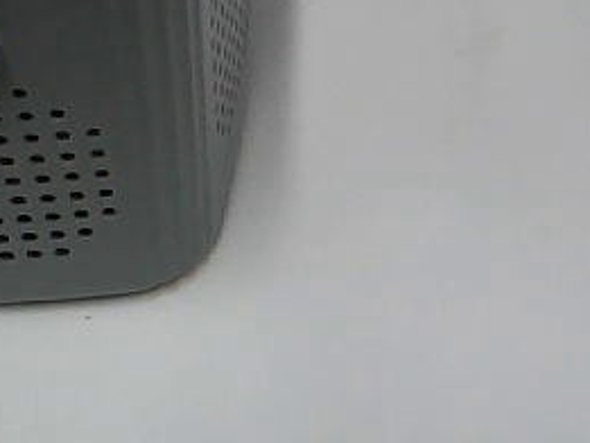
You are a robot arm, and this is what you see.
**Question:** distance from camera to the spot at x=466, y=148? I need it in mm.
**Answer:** 465 millimetres, roughly.

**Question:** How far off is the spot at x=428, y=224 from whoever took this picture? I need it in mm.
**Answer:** Roughly 438 millimetres from the viewpoint.

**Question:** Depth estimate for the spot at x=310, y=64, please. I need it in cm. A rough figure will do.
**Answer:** The spot at x=310, y=64 sits about 51 centimetres away.

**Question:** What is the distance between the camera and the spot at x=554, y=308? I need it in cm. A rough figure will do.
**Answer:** Somewhere near 41 centimetres.

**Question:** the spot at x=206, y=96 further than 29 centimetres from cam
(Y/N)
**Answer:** Y.

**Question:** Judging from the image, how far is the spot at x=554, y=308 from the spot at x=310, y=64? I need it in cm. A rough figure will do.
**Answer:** The distance is about 17 centimetres.

